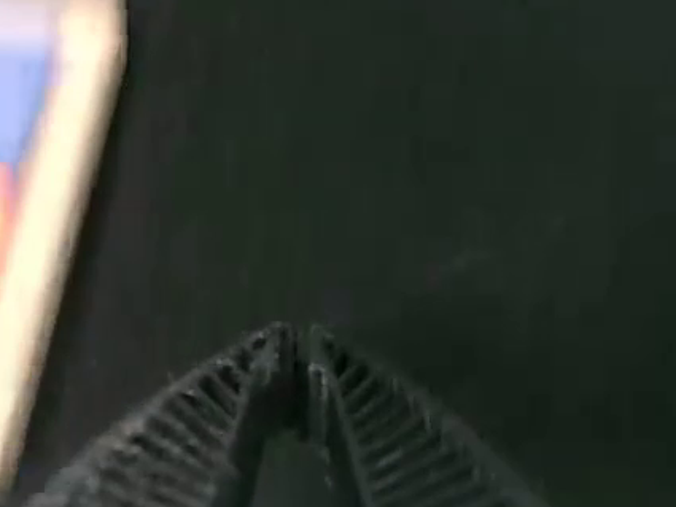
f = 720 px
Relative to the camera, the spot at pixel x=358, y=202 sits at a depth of 6 inches.
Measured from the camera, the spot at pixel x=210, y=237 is 6 inches away.
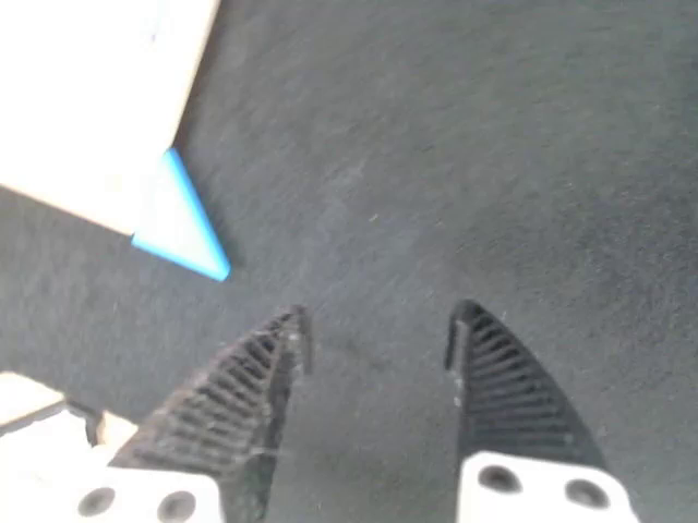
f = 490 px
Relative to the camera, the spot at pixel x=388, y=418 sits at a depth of 9 inches.
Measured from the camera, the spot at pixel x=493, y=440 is 3 inches away.
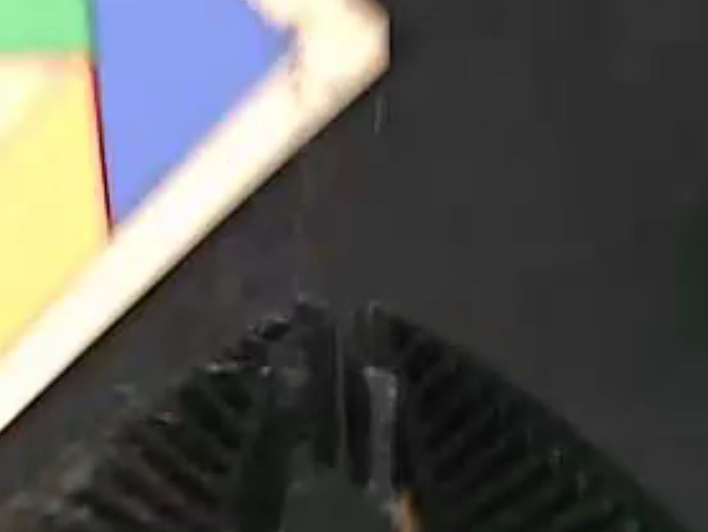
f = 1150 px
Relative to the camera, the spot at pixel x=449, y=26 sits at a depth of 8 inches.
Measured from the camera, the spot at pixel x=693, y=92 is 8 inches away.
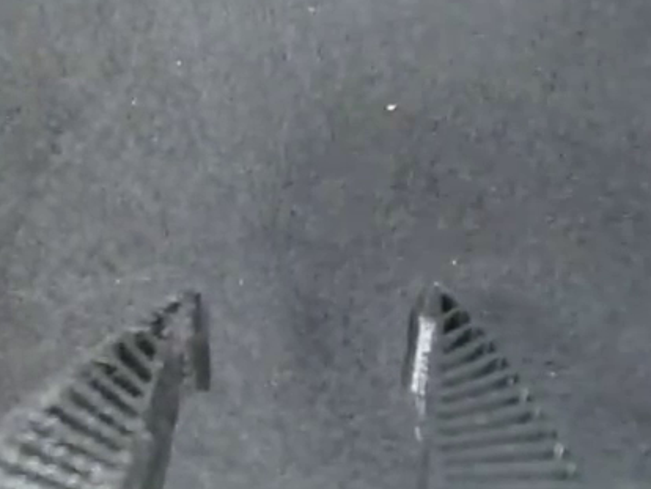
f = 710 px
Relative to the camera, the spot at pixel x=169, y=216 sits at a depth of 6 inches.
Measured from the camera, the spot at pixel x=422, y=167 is 6 inches away.
